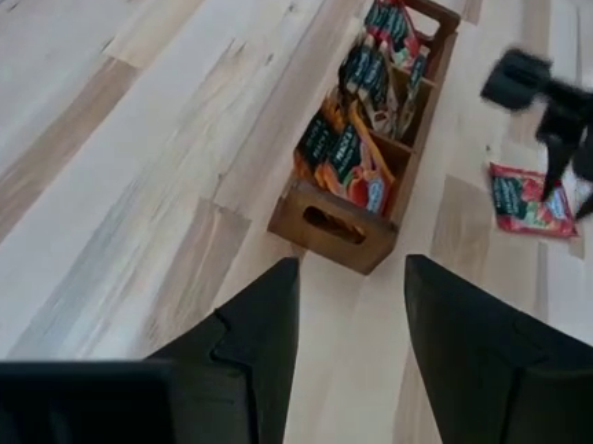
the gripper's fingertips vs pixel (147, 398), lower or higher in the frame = higher
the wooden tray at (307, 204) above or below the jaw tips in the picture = above
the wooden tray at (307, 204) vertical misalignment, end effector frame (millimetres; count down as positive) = 39
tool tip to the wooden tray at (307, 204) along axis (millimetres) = 157
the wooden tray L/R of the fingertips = left
